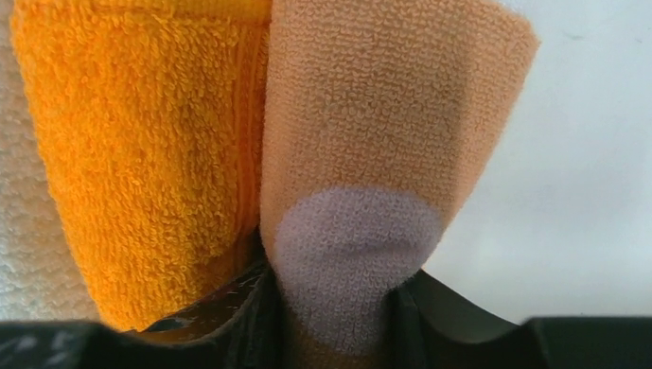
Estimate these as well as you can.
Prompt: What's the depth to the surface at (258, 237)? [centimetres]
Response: 11.1 centimetres.

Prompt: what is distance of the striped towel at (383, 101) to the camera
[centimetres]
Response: 8.5 centimetres.

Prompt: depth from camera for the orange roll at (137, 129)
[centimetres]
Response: 8.4 centimetres.

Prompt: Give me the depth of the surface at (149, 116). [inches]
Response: 3.3 inches.

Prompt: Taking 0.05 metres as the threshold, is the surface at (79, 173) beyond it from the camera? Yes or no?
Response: Yes.

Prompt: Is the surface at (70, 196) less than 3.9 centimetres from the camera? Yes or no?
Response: No.

